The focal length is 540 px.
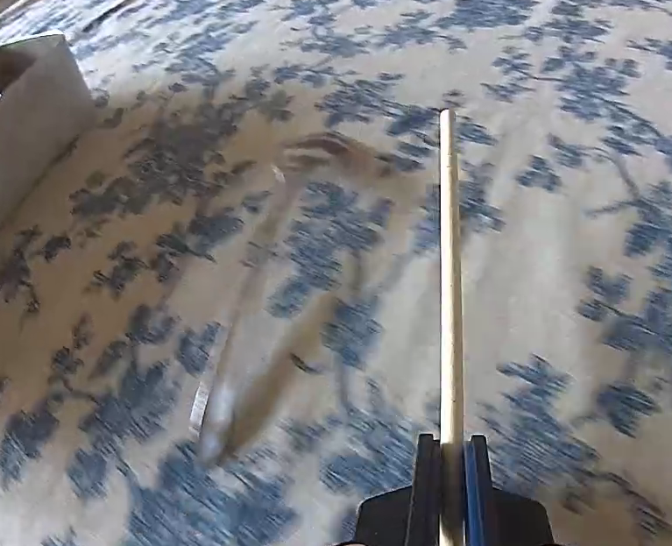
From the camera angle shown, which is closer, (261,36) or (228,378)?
(228,378)

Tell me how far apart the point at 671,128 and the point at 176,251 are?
210 millimetres

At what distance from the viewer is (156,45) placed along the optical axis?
1.113 ft

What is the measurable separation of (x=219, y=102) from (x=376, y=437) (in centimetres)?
19.5

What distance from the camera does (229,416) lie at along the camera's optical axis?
15.1 cm

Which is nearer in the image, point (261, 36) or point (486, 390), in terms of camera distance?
point (486, 390)

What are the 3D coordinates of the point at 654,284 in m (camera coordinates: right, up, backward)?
(0.099, -0.002, -0.149)

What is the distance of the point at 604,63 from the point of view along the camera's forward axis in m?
0.23

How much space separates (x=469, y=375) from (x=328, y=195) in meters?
0.09

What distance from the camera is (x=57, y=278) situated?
207 mm

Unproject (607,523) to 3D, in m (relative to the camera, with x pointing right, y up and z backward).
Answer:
(0.064, -0.061, -0.109)

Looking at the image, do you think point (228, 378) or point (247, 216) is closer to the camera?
point (228, 378)

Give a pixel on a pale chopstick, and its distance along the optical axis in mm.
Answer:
[450, 273], 156 mm

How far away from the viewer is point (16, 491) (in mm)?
149

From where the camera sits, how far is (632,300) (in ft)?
0.48

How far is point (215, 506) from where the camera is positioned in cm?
13.4

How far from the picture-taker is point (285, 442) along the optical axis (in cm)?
14.2

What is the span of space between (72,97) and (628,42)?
0.31 meters
